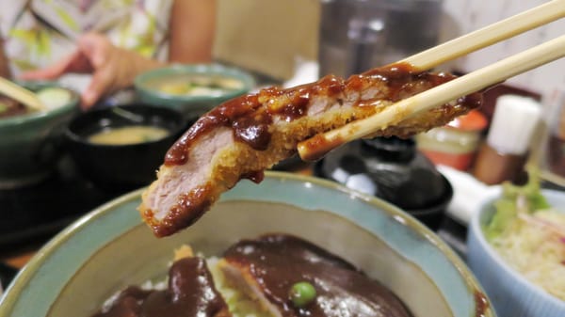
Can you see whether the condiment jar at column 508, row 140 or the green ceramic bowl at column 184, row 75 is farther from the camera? the green ceramic bowl
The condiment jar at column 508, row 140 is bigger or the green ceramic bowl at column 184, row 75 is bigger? the green ceramic bowl
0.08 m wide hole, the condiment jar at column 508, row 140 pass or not yes
